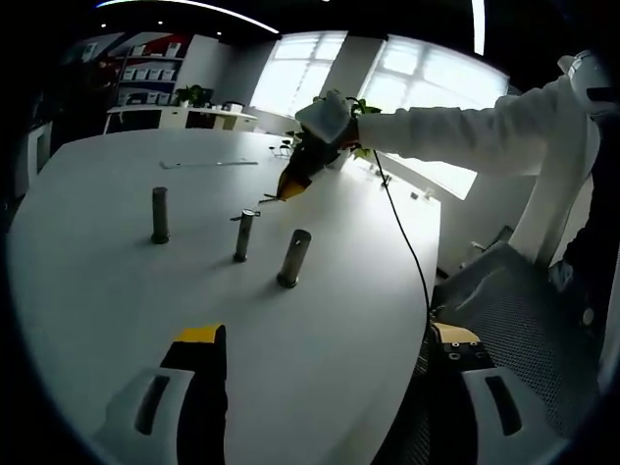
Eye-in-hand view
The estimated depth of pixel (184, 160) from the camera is 45 cm.
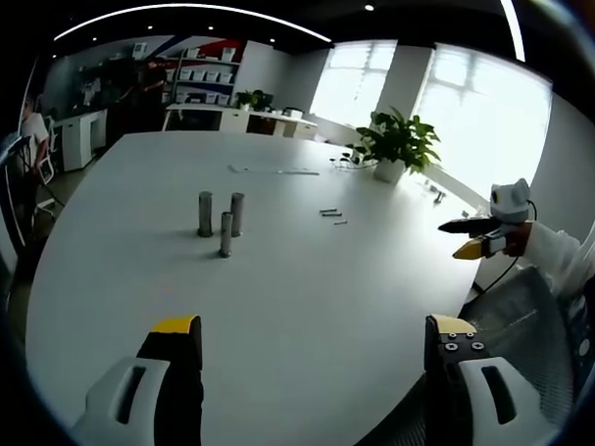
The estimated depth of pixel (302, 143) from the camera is 114 cm.
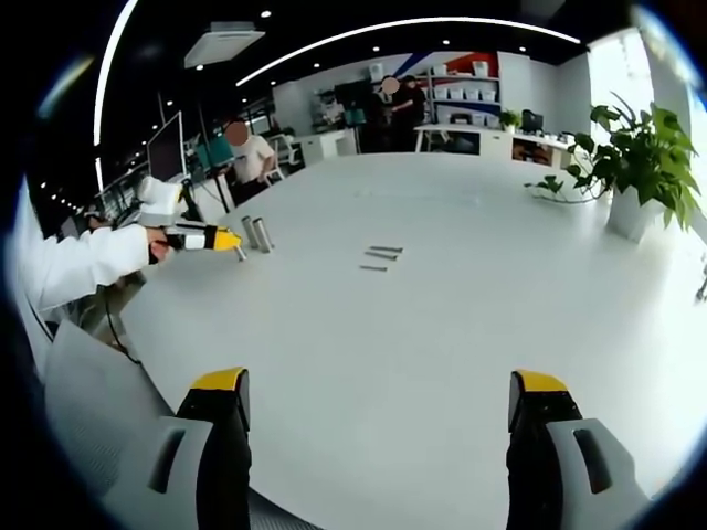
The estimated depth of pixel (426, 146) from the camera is 336 cm.
